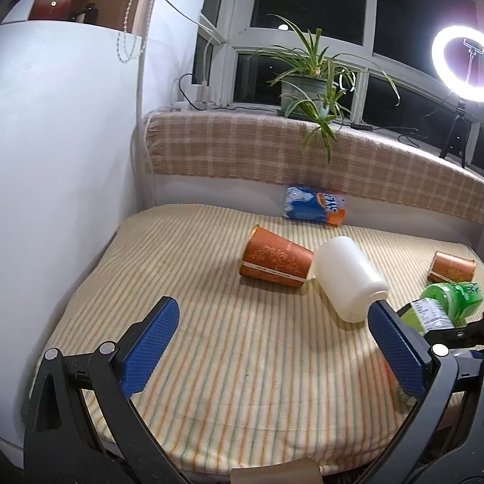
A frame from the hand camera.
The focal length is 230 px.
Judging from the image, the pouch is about 124 mm long.
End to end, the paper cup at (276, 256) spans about 83 mm.
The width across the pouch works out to 63 mm.
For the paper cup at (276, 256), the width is 59 mm.
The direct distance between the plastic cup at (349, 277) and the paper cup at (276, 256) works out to 91 mm.
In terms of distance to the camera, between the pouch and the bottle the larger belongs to the pouch.
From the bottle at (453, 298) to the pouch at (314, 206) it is 303 mm.
